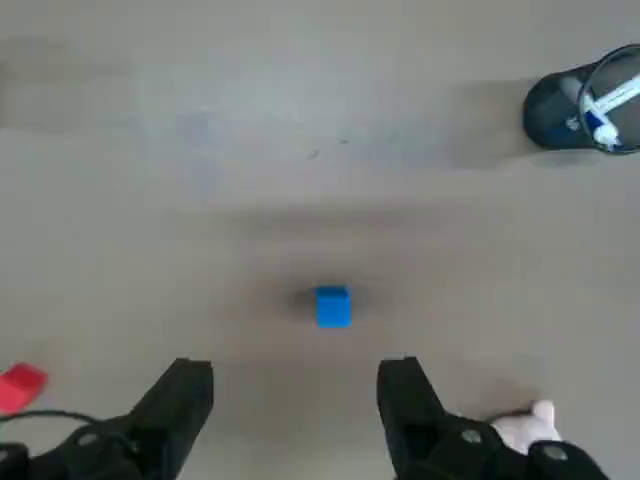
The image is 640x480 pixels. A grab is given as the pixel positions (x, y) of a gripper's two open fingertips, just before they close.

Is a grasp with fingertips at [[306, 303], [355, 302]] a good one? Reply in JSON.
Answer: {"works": true}

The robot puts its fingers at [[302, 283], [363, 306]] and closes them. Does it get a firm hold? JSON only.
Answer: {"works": true}

